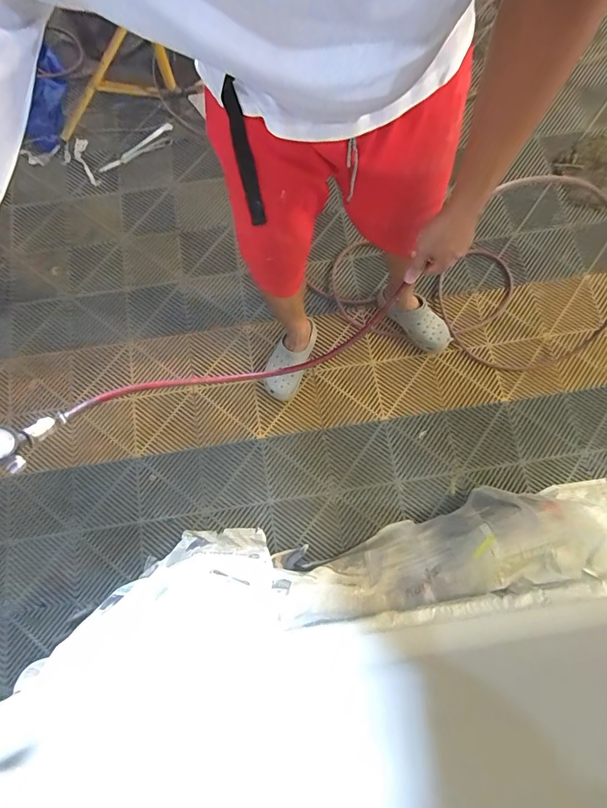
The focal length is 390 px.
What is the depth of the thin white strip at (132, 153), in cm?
150.0
